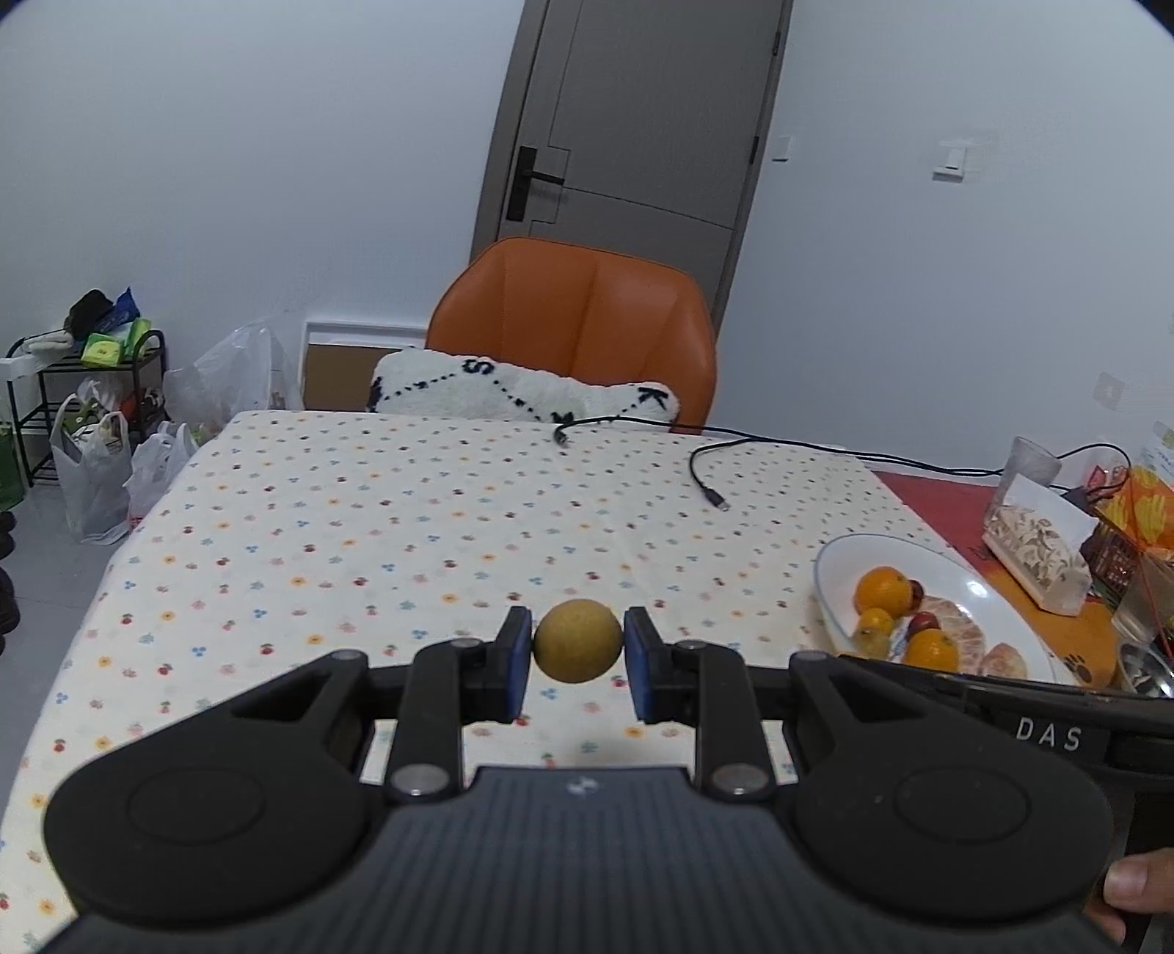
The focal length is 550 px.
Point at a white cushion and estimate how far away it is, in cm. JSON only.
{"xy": [514, 390], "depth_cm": 82.0}
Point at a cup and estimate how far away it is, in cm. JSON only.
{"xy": [1032, 463], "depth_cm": 50.5}
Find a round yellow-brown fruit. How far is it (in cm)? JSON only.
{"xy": [578, 641], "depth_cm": 14.7}
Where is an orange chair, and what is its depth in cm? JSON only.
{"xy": [580, 323], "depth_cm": 92.1}
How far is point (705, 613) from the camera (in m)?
0.332
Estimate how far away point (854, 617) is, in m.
0.340
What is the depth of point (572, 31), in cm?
122.2
